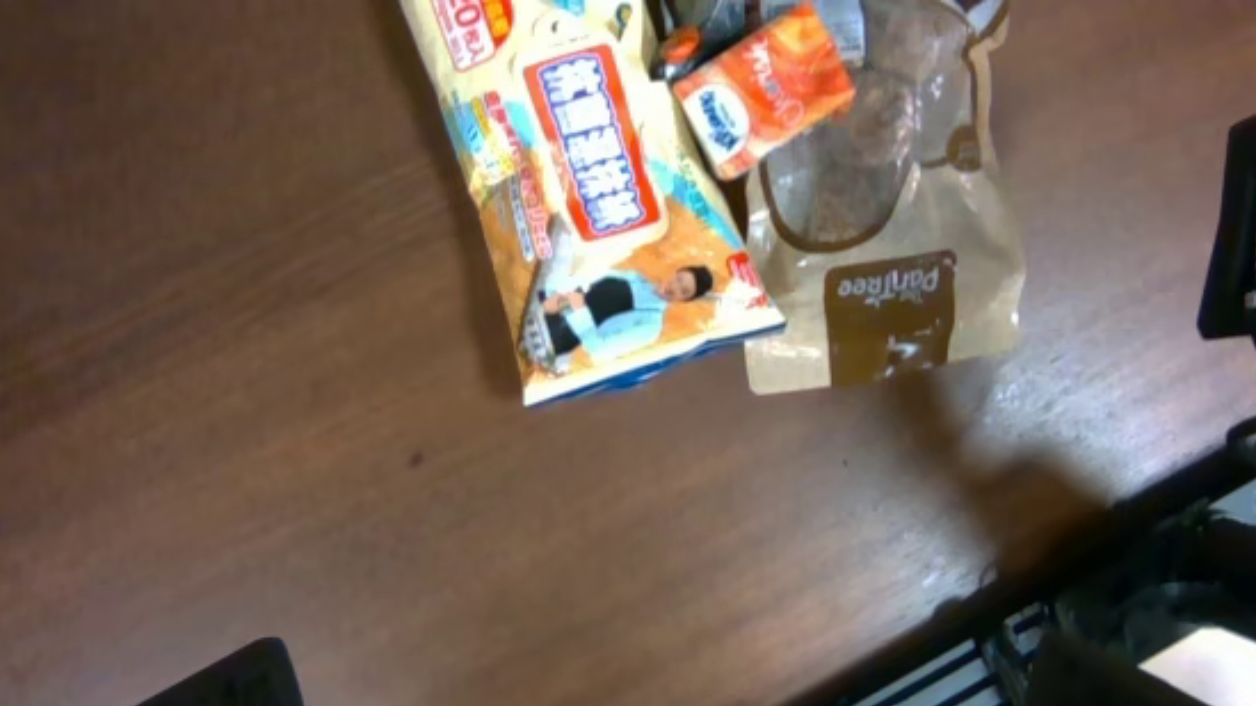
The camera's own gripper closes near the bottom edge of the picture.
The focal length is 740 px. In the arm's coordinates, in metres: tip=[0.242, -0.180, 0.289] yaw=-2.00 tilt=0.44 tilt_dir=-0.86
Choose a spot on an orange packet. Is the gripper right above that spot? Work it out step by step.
Orange packet: at (775, 83)
Where the gripper would land: (556, 443)
Error right in the image ~ 0.102 m
Error up in the image ~ 0.176 m
Image right, in the arm's axes = (cos(yaw), sin(yaw)) = (cos(-2.00), sin(-2.00)) = (-0.416, -0.909)
Image up, in the arm's axes = (-sin(yaw), cos(yaw)) = (0.909, -0.416)
Move = error right * image right + error up * image up = 0.102 * (-0.416, -0.909) + 0.176 * (0.909, -0.416) = (0.118, -0.166) m
Goal = tip + move = (0.242, -0.180) + (0.118, -0.166) = (0.360, -0.346) m
Length of the move = sqrt(0.118**2 + (-0.166)**2) = 0.204 m
Lined up (within 0.02 m)? 0.204 >= 0.02, so no
